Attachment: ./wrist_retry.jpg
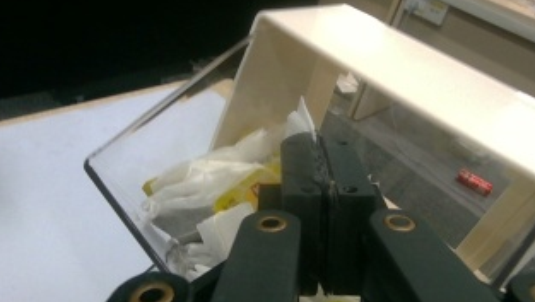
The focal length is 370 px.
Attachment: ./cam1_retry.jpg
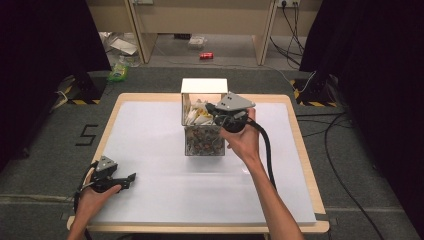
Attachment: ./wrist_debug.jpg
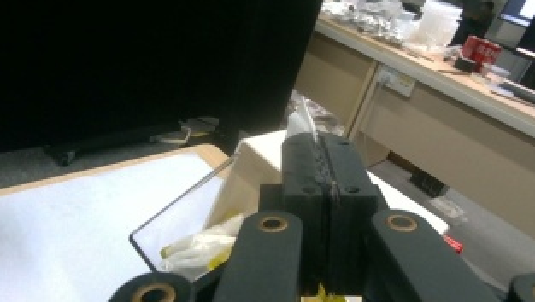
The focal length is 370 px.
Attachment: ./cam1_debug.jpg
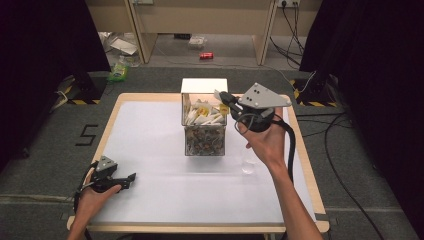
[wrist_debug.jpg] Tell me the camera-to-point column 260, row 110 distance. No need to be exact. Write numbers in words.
fifty-nine inches

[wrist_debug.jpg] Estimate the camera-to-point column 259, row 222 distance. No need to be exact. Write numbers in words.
three inches

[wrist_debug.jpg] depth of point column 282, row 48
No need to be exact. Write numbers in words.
fifty-three inches

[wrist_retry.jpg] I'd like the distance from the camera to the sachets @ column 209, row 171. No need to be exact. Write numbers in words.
six inches

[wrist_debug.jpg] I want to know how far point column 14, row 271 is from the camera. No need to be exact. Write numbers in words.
sixteen inches

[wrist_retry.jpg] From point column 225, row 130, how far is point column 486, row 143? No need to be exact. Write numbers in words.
four inches

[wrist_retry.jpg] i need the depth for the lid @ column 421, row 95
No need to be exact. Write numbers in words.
five inches

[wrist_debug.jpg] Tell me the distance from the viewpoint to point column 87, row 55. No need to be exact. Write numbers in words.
forty-five inches

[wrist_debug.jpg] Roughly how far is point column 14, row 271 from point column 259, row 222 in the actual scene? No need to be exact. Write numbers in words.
eighteen inches

